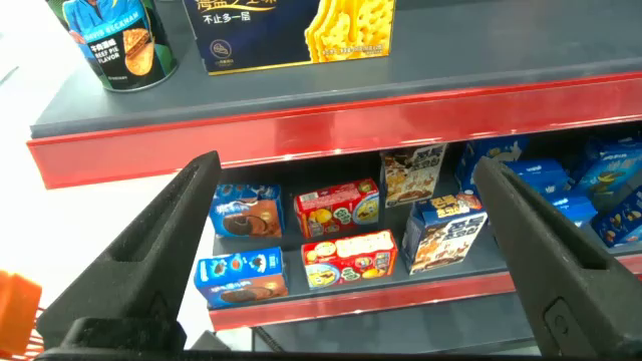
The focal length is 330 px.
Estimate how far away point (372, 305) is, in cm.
60.0
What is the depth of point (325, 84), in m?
0.290
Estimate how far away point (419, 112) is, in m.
0.274
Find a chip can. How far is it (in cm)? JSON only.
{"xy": [114, 26], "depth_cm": 25.4}
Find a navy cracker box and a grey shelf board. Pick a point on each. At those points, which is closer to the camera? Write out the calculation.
Navy cracker box: at (255, 34), depth ≈ 28.0 cm
Grey shelf board: at (477, 43), depth ≈ 32.9 cm
Depths: 28.0 < 32.9
Answer: navy cracker box
